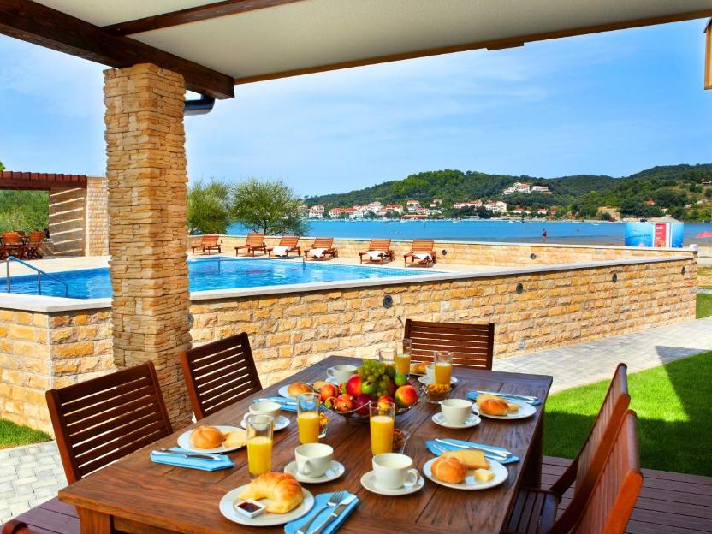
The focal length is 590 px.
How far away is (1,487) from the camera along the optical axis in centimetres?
361

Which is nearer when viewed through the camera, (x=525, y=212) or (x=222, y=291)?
(x=222, y=291)

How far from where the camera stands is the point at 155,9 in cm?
323

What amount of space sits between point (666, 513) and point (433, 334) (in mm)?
1546

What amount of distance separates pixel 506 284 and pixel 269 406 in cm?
522

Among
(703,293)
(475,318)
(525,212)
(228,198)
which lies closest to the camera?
(475,318)

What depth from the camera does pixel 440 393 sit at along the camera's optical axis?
8.12 feet

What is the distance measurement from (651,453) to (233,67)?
412cm

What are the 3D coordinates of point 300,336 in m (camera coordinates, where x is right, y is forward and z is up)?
(-0.53, 5.63, -0.67)

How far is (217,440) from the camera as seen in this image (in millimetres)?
1962

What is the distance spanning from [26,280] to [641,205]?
2716 centimetres

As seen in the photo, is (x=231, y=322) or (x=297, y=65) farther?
(x=231, y=322)

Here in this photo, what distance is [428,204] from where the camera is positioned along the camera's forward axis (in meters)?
43.8

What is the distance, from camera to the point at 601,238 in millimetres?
48527

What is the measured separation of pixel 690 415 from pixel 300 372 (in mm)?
3739

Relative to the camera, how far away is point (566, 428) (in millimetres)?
4533

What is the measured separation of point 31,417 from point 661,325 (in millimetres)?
8845

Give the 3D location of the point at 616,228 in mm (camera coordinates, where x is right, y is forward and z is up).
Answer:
(28373, 64582, 4234)

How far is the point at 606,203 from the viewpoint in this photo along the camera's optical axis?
38011 millimetres

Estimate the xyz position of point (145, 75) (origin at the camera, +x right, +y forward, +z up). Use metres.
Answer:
(-1.36, 3.81, 1.24)

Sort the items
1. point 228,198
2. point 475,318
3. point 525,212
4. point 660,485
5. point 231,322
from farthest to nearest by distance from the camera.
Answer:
point 525,212 > point 228,198 > point 475,318 > point 231,322 > point 660,485

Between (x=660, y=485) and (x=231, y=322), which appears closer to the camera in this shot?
(x=660, y=485)

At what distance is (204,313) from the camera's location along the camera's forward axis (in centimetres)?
511
